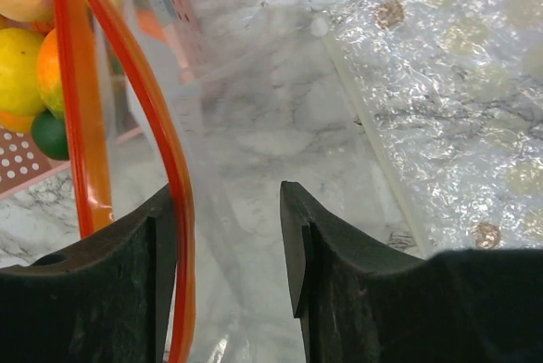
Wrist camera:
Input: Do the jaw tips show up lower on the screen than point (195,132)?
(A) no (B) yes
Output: (B) yes
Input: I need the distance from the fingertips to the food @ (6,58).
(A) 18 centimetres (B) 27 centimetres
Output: (B) 27 centimetres
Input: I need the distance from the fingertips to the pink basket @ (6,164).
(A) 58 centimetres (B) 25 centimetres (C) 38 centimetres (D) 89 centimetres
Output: (C) 38 centimetres
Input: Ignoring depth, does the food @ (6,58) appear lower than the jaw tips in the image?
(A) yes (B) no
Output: (B) no
